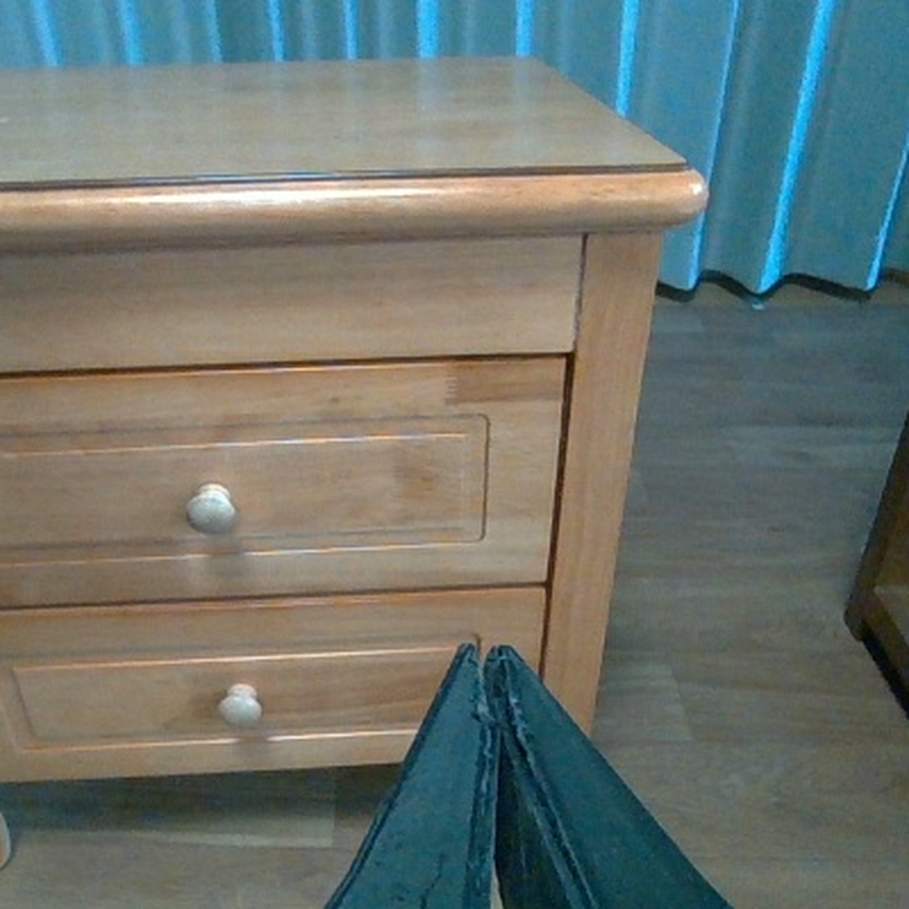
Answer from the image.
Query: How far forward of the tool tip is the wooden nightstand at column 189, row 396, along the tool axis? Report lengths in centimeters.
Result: The wooden nightstand at column 189, row 396: 33.3 centimeters.
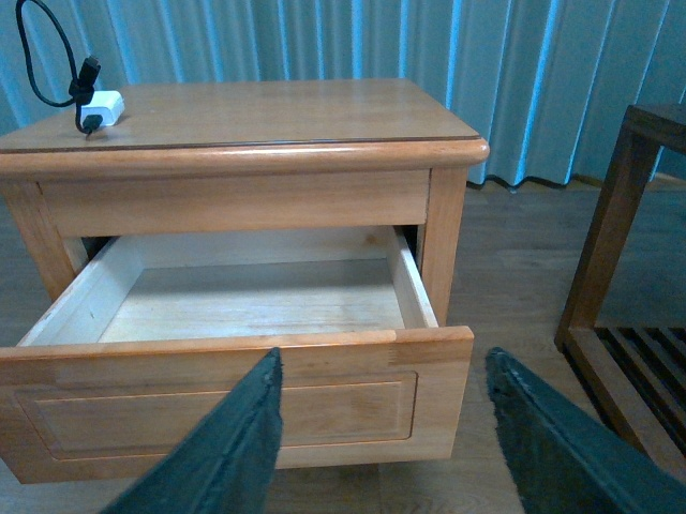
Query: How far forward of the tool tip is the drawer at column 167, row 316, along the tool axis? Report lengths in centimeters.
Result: The drawer at column 167, row 316: 31.6 centimeters.
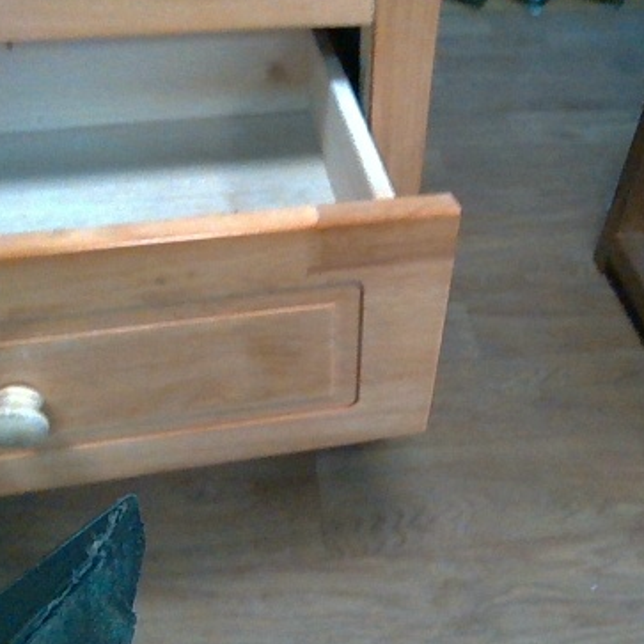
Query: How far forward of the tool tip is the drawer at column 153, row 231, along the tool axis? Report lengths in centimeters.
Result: The drawer at column 153, row 231: 16.6 centimeters.
